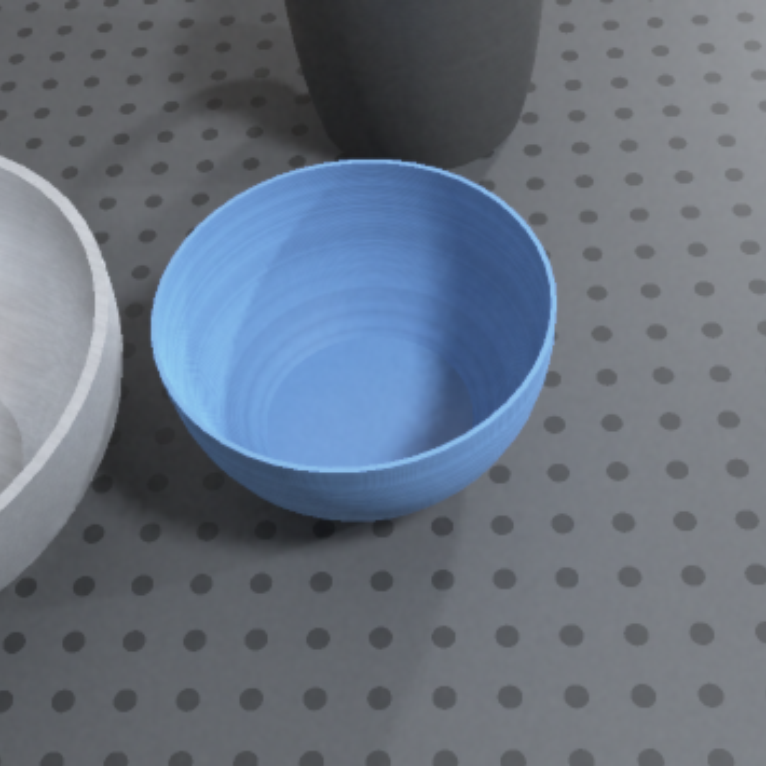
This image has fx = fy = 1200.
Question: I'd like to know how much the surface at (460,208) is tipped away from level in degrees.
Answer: 85 deg

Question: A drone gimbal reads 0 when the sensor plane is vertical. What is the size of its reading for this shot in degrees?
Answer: 53 deg

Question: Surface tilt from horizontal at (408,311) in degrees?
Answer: 51 deg

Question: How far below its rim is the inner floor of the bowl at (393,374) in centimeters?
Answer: 5.2 cm

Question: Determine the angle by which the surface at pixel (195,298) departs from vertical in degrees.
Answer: 10 deg

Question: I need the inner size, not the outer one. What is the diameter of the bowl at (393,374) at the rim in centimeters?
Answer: 9.9 cm

